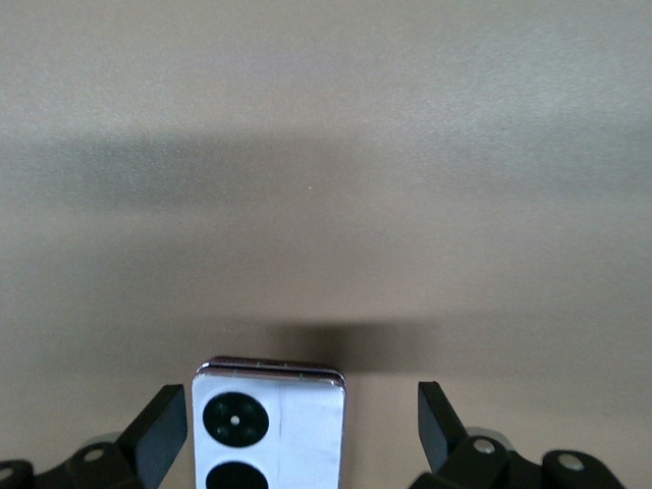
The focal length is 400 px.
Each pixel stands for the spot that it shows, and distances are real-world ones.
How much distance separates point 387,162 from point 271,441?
141 millimetres

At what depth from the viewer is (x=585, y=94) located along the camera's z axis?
0.159m

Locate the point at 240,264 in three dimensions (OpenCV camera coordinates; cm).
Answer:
(-4.0, 0.8, 18.2)

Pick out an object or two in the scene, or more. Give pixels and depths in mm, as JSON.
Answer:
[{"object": "phone", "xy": [270, 423], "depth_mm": 184}]

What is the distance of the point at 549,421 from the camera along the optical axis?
0.648 ft

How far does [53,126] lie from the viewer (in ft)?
0.557

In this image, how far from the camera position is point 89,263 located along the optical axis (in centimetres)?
18.5

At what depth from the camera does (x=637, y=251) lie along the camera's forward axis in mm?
174

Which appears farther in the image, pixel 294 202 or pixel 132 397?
pixel 132 397

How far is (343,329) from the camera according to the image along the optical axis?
189 millimetres

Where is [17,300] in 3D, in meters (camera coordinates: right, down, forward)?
(-0.152, 0.026, 0.191)

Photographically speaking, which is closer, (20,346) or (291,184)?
(291,184)

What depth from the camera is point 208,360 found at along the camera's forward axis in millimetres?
195

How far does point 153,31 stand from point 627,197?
21.1cm

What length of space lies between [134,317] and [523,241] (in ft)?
0.608

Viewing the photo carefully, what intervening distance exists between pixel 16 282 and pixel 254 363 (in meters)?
0.121

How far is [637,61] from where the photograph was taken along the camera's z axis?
15.5 centimetres

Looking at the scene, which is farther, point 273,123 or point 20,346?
point 20,346
